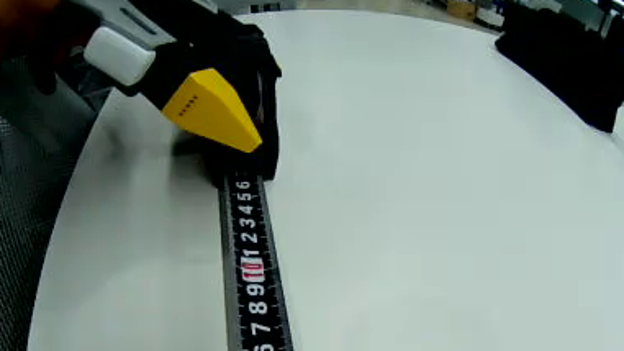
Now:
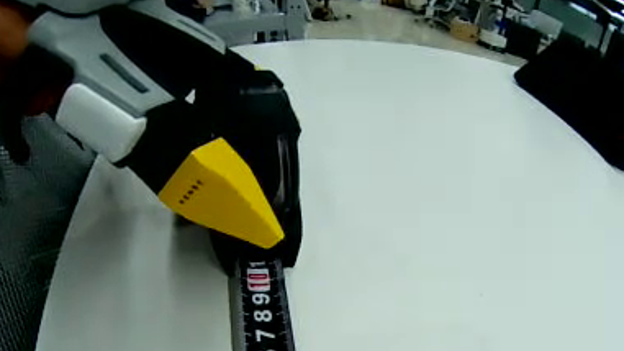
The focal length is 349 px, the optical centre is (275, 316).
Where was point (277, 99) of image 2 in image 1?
[258, 43]
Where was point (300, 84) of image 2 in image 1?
[287, 47]
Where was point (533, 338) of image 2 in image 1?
[497, 250]
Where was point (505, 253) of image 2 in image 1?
[471, 181]
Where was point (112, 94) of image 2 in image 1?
[129, 34]
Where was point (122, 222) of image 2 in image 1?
[124, 156]
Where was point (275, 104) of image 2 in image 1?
[257, 46]
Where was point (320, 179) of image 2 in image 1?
[302, 119]
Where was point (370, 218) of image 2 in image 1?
[346, 149]
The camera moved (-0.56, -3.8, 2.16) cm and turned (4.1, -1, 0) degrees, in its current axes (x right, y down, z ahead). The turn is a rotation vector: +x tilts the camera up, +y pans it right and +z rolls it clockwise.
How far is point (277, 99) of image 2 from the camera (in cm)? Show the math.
In image 1: (258, 43)
Lens distortion: too large to triangulate
Depth ≈ 12.4 cm
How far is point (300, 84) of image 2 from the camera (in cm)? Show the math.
In image 1: (287, 47)
Lens distortion: too large to triangulate
Depth ≈ 30.1 cm
